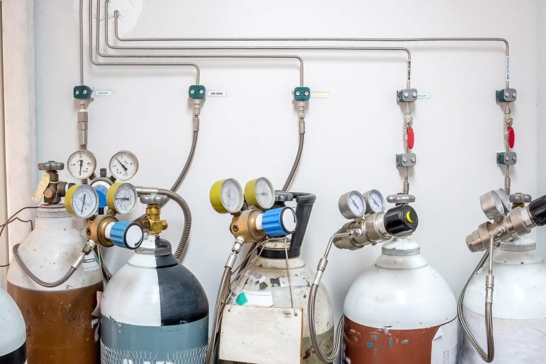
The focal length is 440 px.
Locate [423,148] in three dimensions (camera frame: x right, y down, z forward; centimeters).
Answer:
(45, -10, 134)

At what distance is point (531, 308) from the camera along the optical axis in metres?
1.02

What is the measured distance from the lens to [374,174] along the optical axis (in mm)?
1336

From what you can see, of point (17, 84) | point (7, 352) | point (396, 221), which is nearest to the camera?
point (7, 352)

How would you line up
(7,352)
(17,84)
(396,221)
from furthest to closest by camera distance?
1. (17,84)
2. (396,221)
3. (7,352)

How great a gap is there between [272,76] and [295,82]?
71mm

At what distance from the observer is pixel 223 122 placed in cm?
133

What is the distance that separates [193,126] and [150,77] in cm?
20

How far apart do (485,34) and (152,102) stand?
40.3 inches

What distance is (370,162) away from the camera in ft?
4.38

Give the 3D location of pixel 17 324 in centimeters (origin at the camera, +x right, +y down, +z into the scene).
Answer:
(-48, 27, 83)

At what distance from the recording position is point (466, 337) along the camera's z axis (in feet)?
3.59

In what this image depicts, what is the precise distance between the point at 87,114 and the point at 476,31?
1.19 m

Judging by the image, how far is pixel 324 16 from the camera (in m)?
1.33

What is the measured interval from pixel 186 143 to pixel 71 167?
0.32m

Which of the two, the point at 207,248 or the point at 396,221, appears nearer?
the point at 396,221

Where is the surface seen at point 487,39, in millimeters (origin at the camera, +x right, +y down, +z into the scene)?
(636, -422, 1314)

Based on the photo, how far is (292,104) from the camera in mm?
1323

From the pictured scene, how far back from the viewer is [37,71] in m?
1.34

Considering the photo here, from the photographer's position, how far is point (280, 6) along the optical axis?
4.35 ft

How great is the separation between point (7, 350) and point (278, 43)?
1017 millimetres

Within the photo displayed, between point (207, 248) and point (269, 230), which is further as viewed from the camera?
point (207, 248)

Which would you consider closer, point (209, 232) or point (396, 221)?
point (396, 221)
